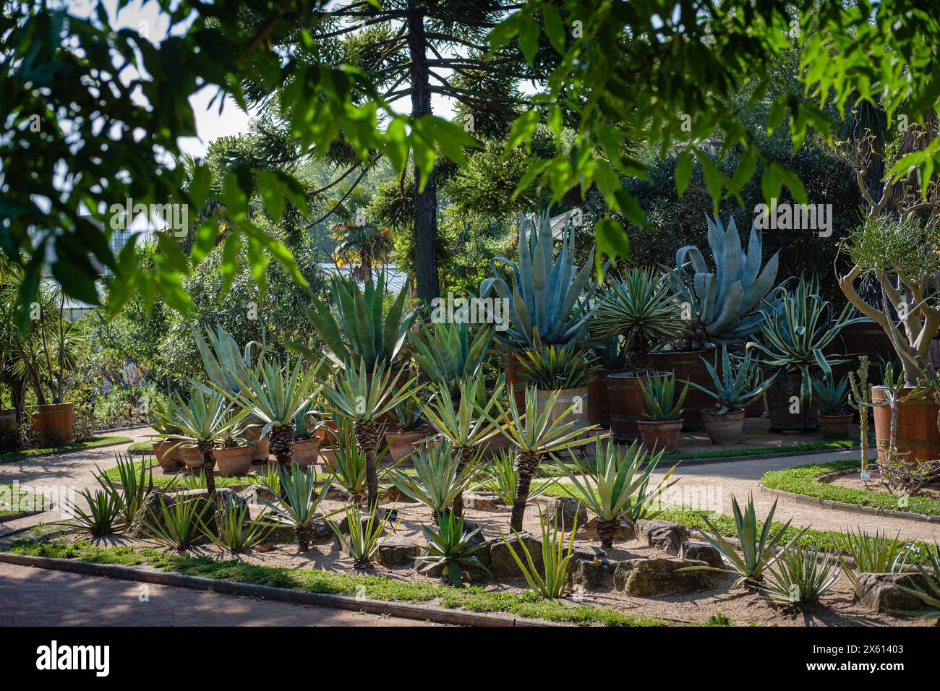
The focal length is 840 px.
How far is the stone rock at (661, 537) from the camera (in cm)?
610.5
